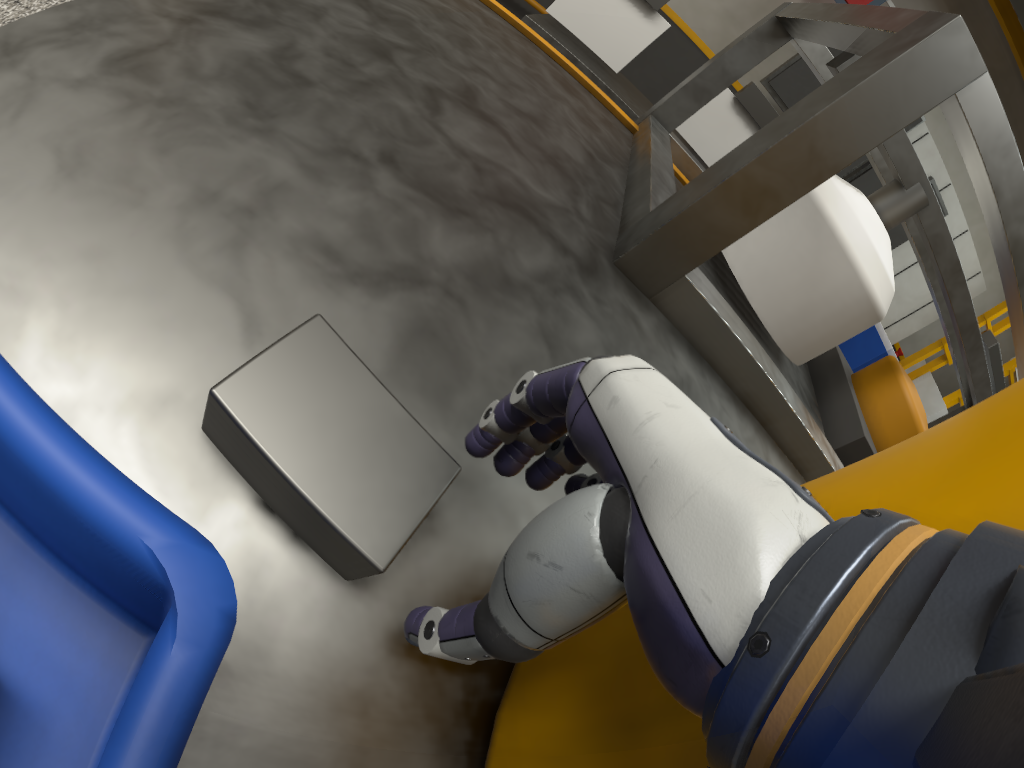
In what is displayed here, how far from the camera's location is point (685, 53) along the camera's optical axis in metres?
3.160

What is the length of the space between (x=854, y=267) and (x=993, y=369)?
95.7cm

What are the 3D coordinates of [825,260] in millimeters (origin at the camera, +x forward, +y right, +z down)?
(569, 454, -179)

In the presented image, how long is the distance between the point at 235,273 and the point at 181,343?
0.049 metres

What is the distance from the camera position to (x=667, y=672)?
71 mm

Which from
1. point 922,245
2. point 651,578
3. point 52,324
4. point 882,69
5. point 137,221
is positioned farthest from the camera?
point 922,245

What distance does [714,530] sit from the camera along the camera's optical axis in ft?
0.239

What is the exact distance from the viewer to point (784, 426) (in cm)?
56.8

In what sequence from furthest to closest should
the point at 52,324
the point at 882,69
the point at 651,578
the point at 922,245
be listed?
the point at 922,245 > the point at 882,69 > the point at 52,324 > the point at 651,578

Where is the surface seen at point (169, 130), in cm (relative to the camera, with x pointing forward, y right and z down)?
(20.4, -20.5, -15.2)

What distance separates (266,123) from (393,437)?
24.1 cm

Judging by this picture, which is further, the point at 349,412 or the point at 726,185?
the point at 726,185

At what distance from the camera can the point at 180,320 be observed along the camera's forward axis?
0.178 meters

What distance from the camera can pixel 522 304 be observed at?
1.128 feet

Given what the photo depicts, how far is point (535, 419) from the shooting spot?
18.7 centimetres

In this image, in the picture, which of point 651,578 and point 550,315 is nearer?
point 651,578

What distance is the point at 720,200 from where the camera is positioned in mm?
395

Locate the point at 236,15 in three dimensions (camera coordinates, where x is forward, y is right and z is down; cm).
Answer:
(27.9, -24.3, -32.5)

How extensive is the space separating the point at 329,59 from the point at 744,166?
1.262 feet

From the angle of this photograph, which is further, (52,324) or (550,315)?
(550,315)

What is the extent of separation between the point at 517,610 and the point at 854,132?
45.6cm

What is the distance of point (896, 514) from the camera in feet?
0.198

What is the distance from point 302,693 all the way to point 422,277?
0.238 metres
